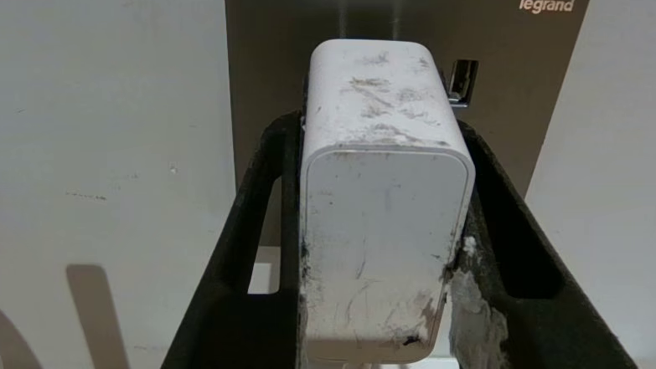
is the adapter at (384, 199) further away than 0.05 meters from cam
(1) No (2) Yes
2
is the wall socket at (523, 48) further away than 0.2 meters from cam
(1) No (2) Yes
1
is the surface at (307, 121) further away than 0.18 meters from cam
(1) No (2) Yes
1
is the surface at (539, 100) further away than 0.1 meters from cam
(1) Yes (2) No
1
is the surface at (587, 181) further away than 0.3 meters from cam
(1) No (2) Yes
1
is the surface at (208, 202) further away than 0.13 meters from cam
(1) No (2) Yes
2
